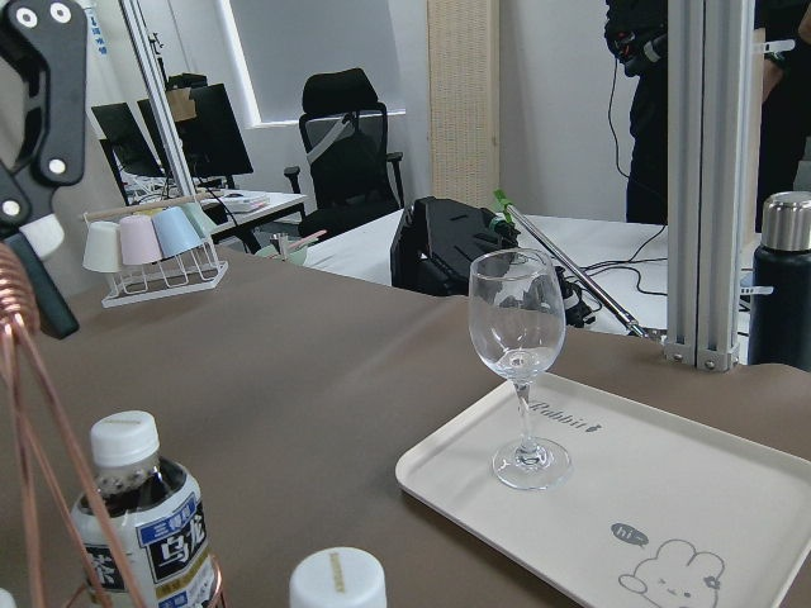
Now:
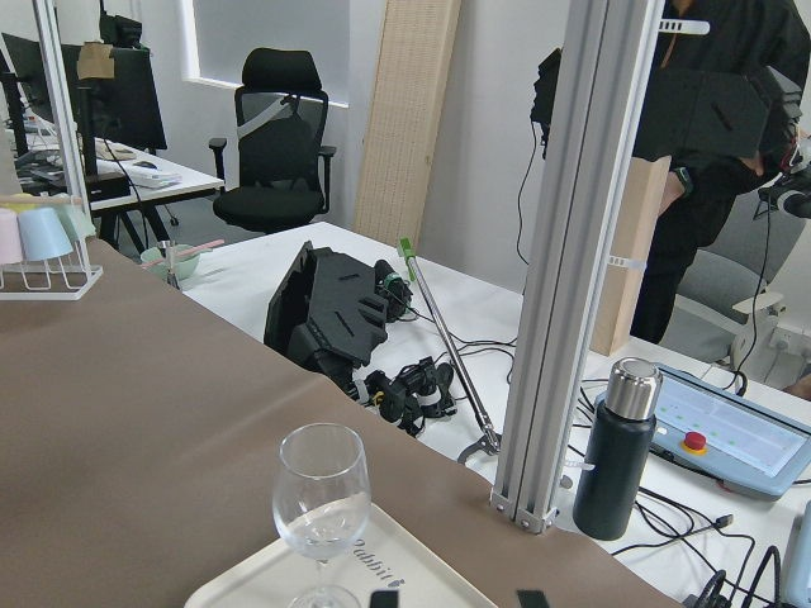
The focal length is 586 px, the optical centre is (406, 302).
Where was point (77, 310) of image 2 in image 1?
[216, 295]
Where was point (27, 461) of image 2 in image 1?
[212, 398]
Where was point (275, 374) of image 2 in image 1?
[412, 304]
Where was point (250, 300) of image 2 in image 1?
[365, 272]
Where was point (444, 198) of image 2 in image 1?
[517, 176]
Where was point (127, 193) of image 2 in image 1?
[225, 220]
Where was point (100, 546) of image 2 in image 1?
[299, 444]
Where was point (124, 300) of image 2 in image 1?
[255, 280]
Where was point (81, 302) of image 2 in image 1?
[217, 289]
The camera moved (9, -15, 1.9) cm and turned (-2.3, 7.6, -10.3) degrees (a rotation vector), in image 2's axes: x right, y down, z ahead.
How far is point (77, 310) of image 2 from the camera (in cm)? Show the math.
Same point in image 1: (216, 295)
Lens distortion: small
Without the rotation = (216, 295) rotated by (2.3, -7.6, 10.3) degrees = (132, 227)
Shift in y = 227 - 310 = -83 px
Pixels from centre = 227 - 302 = -75 px
Depth = (focal length * move down - pixels from centre * move ahead) / shift = (586 * (-15) - (-75) * 1.9) / (-83) = (-8790 - (-142.5)) / (-83) = -8647.5 / (-83) = 104.2 cm
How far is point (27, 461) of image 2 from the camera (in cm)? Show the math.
Same point in image 1: (212, 398)
Lens distortion: small
Without the rotation = (212, 398) rotated by (2.3, -7.6, 10.3) degrees = (110, 334)
Shift in y = 334 - 461 = -127 px
Pixels from centre = 334 - 302 = 32 px
Depth = (focal length * move down - pixels from centre * move ahead) / shift = (586 * (-15) - 32 * 1.9) / (-127) = (-8790 - 60.8) / (-127) = -8850.8 / (-127) = 69.7 cm
